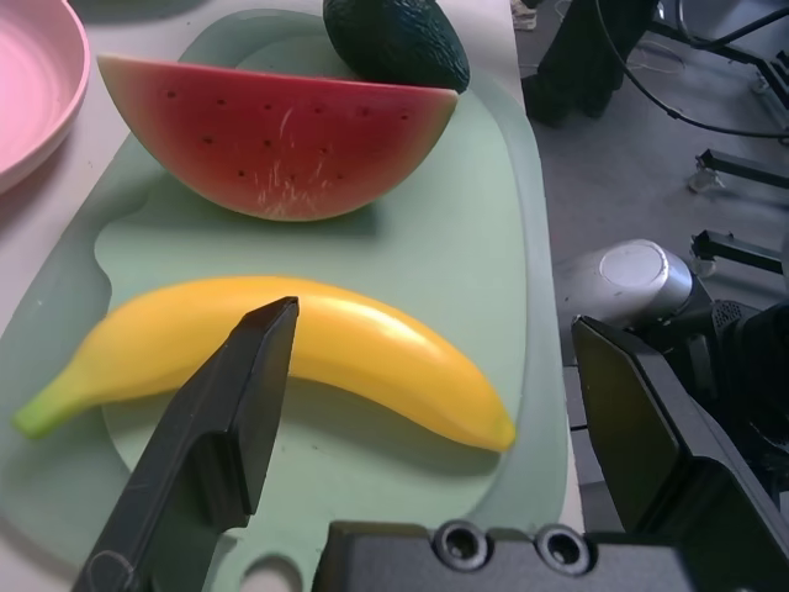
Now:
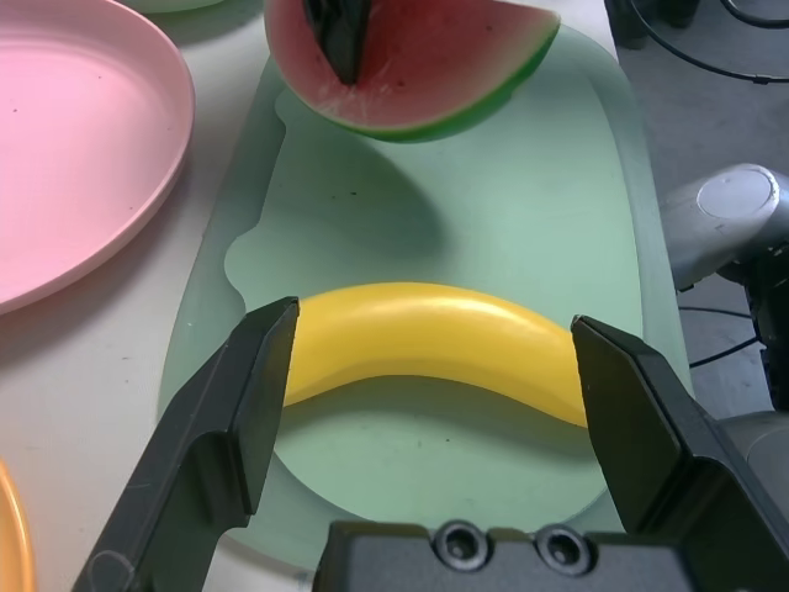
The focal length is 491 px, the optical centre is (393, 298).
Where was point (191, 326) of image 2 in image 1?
[40, 306]
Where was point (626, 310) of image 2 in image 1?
[518, 342]
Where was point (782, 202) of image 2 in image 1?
[670, 277]
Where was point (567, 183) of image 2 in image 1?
[474, 217]
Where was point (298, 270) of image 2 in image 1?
[181, 263]
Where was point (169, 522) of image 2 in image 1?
on the gripper
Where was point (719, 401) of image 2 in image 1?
hidden
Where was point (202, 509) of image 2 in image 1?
on the gripper
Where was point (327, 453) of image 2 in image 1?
hidden
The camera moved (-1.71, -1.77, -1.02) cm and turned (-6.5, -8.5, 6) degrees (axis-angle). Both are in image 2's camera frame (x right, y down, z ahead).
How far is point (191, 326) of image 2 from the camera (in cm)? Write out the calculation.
In image 1: (40, 306)
Lens distortion: small
Corrected for the turn = (40, 306) rotated by (6.5, 8.5, -6) degrees = (140, 282)
Shift in x = 140 - 191 = -51 px
Pixels from centre = 140 - 393 = -253 px
Depth = (focal length * move right - pixels from centre * move ahead) / shift = (491 * (-1.71) - (-253) * (-1.02)) / (-51) = (-839.61 - 258.06) / (-51) = -1097.67 / (-51) = 21.5 cm
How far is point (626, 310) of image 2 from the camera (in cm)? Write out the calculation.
In image 1: (518, 342)
Lens distortion: small
Corrected for the turn = (518, 342) rotated by (6.5, 8.5, -6) degrees = (600, 269)
Shift in y = 269 - 310 = -41 px
Pixels from centre = 269 - 298 = -29 px
Depth = (focal length * move down - pixels from centre * move ahead) / shift = (491 * (-1.77) - (-29) * (-1.02)) / (-41) = (-869.07 - 29.58) / (-41) = -898.65 / (-41) = 21.9 cm
